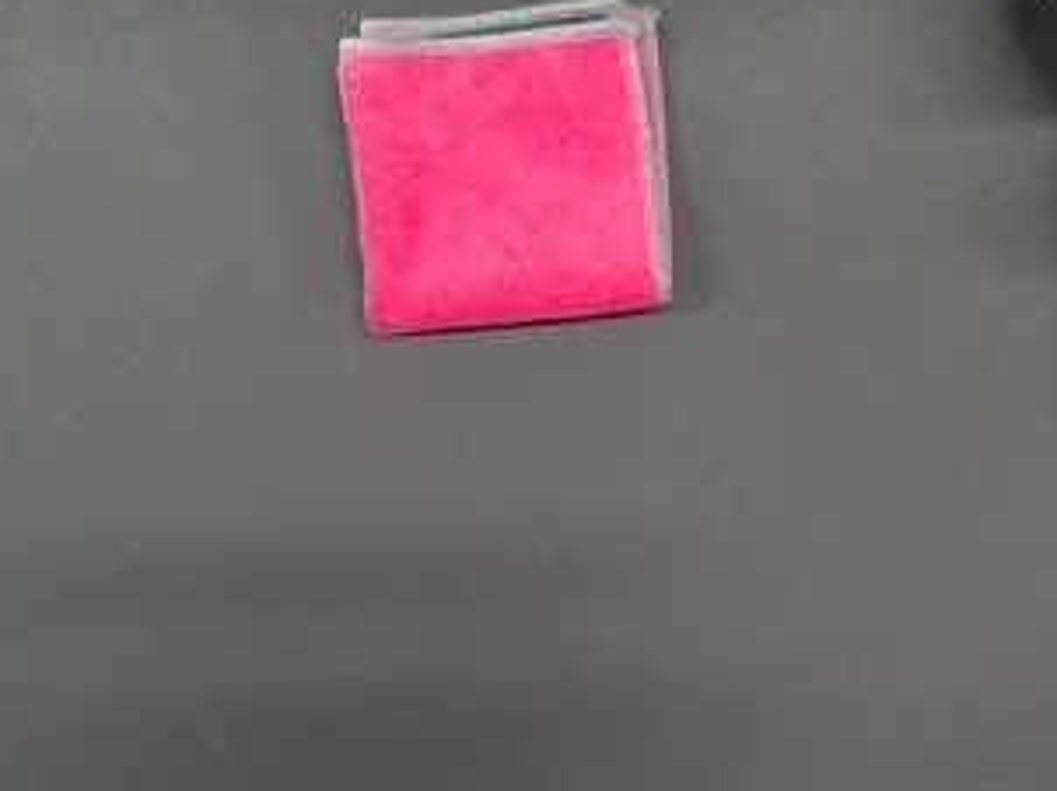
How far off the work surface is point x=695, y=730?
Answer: Its height is 0 centimeters.
